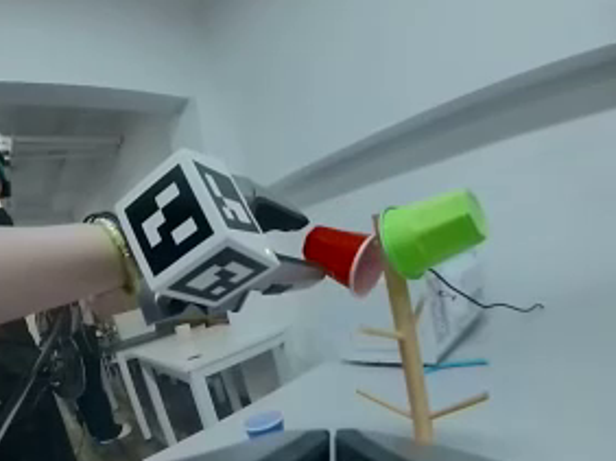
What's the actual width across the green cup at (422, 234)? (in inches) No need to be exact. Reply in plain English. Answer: The estimated width of the green cup at (422, 234) is 2 in.
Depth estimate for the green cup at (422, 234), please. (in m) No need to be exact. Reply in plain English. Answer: The depth of the green cup at (422, 234) is 0.27 m.
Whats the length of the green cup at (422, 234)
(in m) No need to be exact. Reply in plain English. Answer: The object referred to as the green cup at (422, 234) is roughly 0.09 m long.
